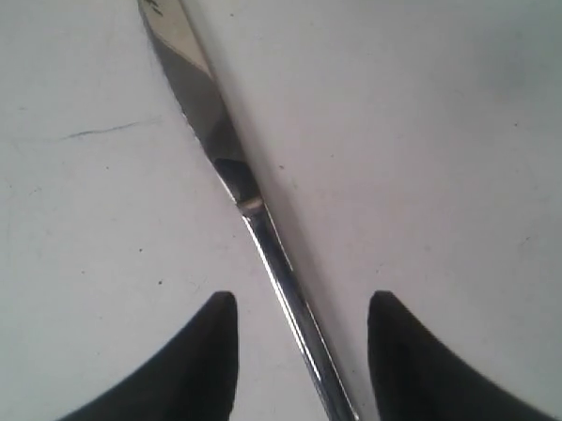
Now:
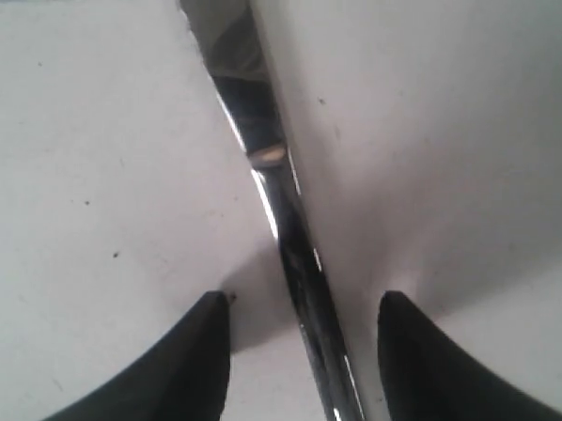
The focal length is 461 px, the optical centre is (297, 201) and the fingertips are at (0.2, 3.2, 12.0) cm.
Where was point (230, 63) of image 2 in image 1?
[220, 149]
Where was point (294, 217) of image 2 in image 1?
[275, 246]
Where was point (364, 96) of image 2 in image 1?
[308, 160]
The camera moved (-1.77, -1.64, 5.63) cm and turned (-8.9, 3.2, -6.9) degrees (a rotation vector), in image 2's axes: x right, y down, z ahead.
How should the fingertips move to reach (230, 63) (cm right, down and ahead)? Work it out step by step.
In image 1: (220, 149)
Lens distortion: small
Without the rotation = (220, 149) rotated by (8.9, -3.2, 6.9) degrees = (202, 63)
Disparity in x = 202 - 230 = -28 px
Pixels from centre = 202 - 297 = -95 px
Depth = (focal length · move right - pixels from centre · move ahead) / disparity = (461 · (-1.77) - (-95) · 5.63) / (-28) = (-815.97 - (-534.85)) / (-28) = -281.12 / (-28) = 10.0 cm
Right of the camera = (x - centre x) · depth / focal length = (230 - 297) · 10.0 / 461 = -1.5 cm
Down from the camera = (y - centre y) · depth / focal length = (63 - 201) · 10.0 / 461 = -3.0 cm
From the fingertips = (right, down, depth) - fingertips = (-1.5, -3.0, 10.0) - (0.2, 3.2, 12.0) = (-1.7, -6.2, -2.0) cm
Would closing now pinch that exact spot? no
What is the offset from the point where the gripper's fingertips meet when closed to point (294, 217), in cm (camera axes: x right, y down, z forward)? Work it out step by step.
In image 1: (275, 246)
Lens distortion: small
Without the rotation = (275, 246) rotated by (8.9, -3.2, 6.9) degrees = (248, 170)
Disparity in y = 170 - 217 = -47 px
Pixels from centre = 170 - 201 = -31 px
Depth = (focal length · move down - pixels from centre · move ahead) / disparity = (461 · (-1.64) - (-31) · 5.63) / (-47) = (-756.04 - (-174.53)) / (-47) = -581.51 / (-47) = 12.4 cm
Right of the camera = (x - centre x) · depth / focal length = (294 - 297) · 12.4 / 461 = -0.1 cm
Down from the camera = (y - centre y) · depth / focal length = (217 - 201) · 12.4 / 461 = 0.4 cm
From the fingertips = (right, down, depth) - fingertips = (-0.1, 0.4, 12.4) - (0.2, 3.2, 12.0) = (-0.3, -2.8, 0.4) cm
Would closing now pinch that exact spot? no
